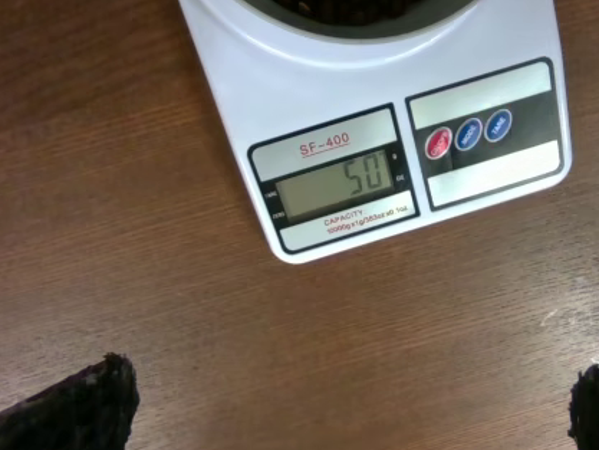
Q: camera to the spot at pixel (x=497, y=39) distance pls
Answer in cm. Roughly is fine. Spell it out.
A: Nineteen centimetres
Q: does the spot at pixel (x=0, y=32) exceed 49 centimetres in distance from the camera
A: No
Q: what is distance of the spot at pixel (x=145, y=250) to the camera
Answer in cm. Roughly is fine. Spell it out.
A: Twenty-five centimetres
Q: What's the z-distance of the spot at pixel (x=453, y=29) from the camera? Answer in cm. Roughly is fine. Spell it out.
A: Nineteen centimetres
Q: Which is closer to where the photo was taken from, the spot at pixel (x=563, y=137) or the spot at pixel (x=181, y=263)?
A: The spot at pixel (x=563, y=137)
